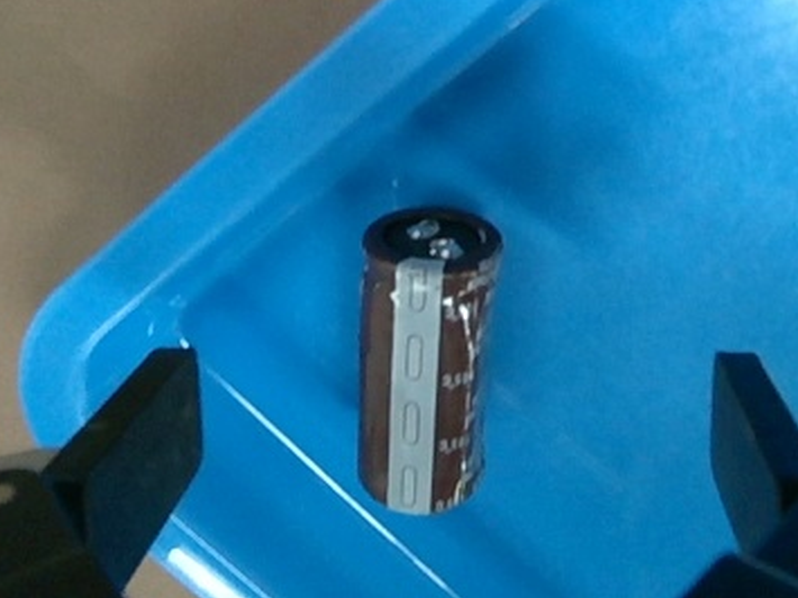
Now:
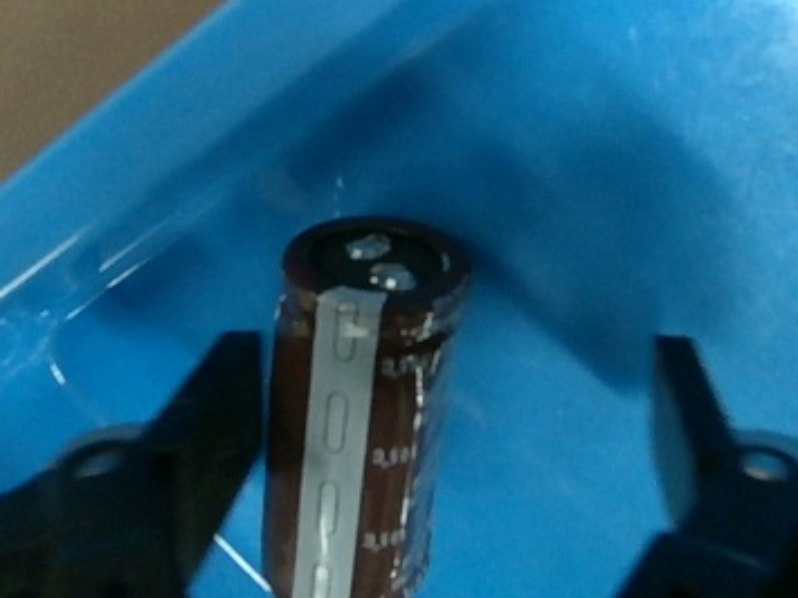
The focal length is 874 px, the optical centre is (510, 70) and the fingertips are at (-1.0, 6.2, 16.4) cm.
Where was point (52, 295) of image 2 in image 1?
[182, 284]
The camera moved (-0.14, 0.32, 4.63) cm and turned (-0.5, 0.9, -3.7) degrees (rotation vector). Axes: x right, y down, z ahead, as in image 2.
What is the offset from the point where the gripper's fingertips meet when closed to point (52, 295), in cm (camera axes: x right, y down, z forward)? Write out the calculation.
Same point in image 1: (182, 284)
Lens distortion: small
Without the rotation = (182, 284) rotated by (0.5, -0.9, 3.7) degrees = (154, 255)
Disparity in x = 154 - 52 = 102 px
Pixels from centre = 154 - 510 = -356 px
Depth = (focal length × move right - pixels from centre × move ahead) / disparity = (874 × (-0.14) - (-356) × 4.63) / 102 = (-122.36 - (-1648.28)) / 102 = 1525.92 / 102 = 15.0 cm
Right of the camera = (x - centre x) × depth / focal length = (52 - 510) × 15.0 / 874 = -7.9 cm
Down from the camera = (y - centre y) × depth / focal length = (295 - 70) × 15.0 / 874 = 3.9 cm
From the fingertips = (right, down, depth) - fingertips = (-7.9, 3.9, 15.0) - (-1.0, 6.2, 16.4) = (-6.9, -2.3, -1.4) cm
Would the fingertips close on that exact spot? no
